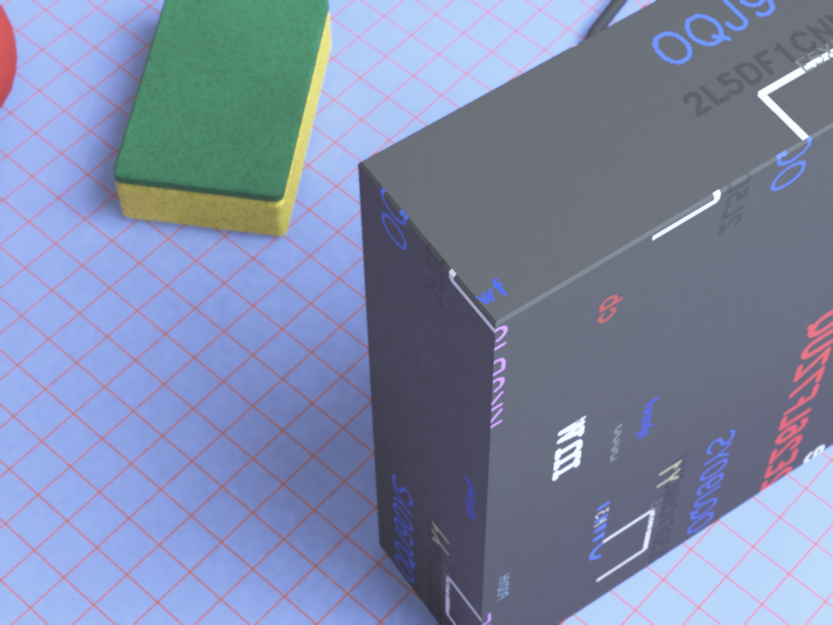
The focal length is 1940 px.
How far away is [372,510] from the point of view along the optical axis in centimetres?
67.1

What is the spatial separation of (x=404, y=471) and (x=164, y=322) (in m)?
0.160

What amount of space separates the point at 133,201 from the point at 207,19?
82mm

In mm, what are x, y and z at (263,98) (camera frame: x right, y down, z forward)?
(-58, -81, 734)

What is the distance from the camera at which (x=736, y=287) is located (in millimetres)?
527

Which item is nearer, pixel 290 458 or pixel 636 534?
pixel 636 534

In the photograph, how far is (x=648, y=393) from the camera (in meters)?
0.545

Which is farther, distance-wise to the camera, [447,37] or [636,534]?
[447,37]

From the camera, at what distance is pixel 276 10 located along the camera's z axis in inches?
29.84

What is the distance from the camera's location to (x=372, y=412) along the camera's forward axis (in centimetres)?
58.6

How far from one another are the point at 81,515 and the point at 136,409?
45mm

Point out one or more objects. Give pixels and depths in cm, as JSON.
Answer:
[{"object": "sponge", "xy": [224, 114], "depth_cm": 73.0}]

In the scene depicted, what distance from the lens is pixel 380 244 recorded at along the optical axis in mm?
500

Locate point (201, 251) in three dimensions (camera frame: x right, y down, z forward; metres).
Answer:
(-0.081, -0.023, 0.731)

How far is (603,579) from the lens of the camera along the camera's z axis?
640mm

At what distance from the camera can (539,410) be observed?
508 mm

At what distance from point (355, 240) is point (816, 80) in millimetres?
271

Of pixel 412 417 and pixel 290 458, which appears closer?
pixel 412 417
